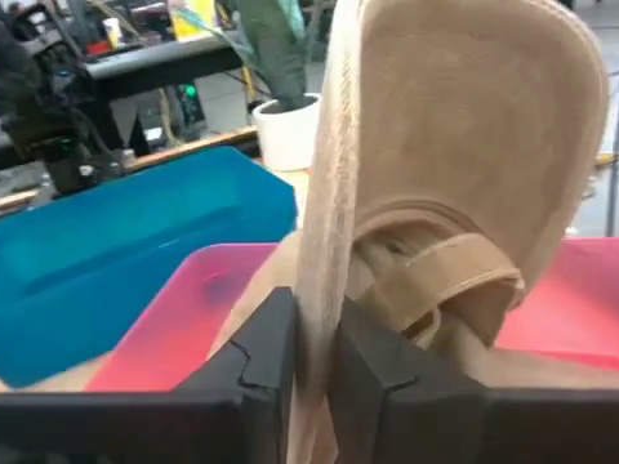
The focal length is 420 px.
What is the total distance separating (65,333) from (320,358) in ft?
0.81

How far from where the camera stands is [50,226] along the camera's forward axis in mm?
388

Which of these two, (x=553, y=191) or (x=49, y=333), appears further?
(x=49, y=333)

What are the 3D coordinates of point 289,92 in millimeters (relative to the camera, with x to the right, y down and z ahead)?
(-26, -171, 514)

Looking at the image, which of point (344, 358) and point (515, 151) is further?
point (515, 151)

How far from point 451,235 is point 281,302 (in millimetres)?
107

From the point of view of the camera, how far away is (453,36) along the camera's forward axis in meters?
0.15

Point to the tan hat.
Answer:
(319, 258)

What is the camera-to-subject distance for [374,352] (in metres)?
0.07

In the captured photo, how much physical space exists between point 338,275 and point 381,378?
1.12 inches

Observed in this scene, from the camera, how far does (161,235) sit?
17.28 inches

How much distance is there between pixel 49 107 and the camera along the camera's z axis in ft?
1.59

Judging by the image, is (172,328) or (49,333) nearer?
(172,328)

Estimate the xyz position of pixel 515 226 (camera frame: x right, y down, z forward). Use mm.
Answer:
(84, -2, 182)

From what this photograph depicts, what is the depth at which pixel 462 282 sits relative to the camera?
0.16m

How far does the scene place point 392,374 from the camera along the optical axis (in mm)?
65

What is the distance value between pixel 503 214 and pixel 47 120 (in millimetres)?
530

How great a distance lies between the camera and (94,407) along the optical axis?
0.03 m
